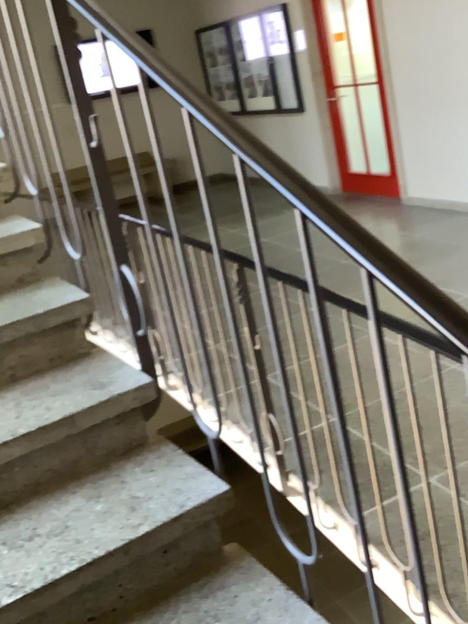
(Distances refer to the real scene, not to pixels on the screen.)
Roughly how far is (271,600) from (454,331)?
754 mm

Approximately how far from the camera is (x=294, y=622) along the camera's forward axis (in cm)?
142

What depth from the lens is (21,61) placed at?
2000 mm

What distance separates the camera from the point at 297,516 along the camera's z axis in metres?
3.10

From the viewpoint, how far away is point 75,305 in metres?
2.07

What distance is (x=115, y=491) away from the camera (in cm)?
169

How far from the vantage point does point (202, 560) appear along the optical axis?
165 cm

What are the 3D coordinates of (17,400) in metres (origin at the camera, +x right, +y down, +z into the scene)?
(-0.51, 0.21, 1.89)

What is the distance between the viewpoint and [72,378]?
1.97 metres

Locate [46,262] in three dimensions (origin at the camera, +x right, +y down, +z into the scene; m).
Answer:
(-0.54, -0.15, 2.30)

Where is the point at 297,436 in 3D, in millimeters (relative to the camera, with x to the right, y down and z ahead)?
(261, 508, 3218)

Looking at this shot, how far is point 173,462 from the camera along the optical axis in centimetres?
178

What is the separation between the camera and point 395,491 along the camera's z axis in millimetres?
1960
